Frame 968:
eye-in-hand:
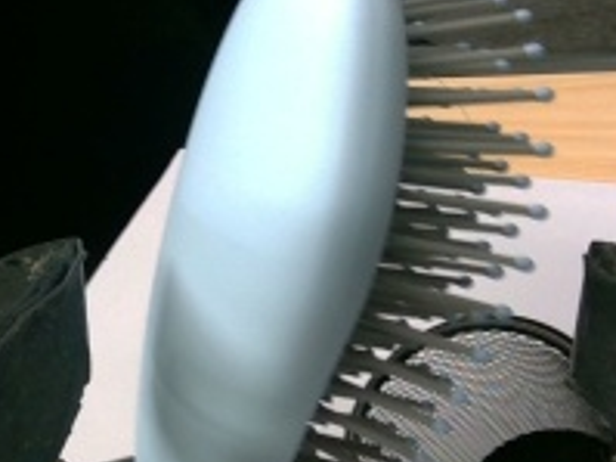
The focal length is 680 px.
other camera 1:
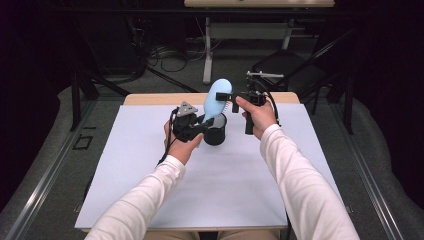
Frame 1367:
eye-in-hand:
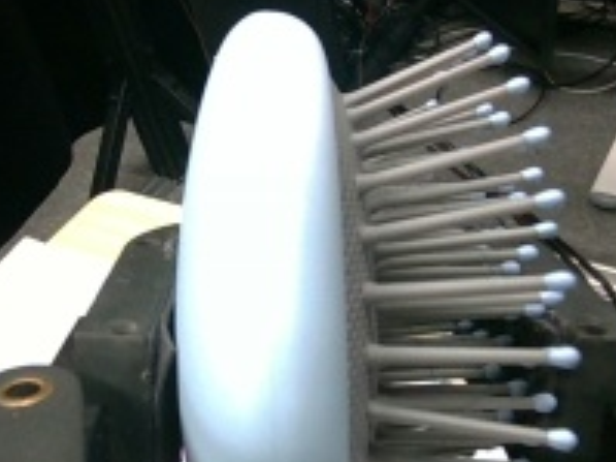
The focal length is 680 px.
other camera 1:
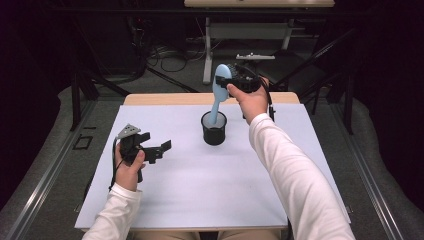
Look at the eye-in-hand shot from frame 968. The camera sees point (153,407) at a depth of 3.8 inches.
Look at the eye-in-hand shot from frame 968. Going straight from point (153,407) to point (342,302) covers 1.4 inches.
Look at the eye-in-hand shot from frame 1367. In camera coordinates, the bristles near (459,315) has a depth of 3.4 inches.
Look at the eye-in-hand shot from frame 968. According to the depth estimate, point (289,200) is 3.0 inches from the camera.
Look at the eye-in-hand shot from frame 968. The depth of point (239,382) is 3.3 inches.
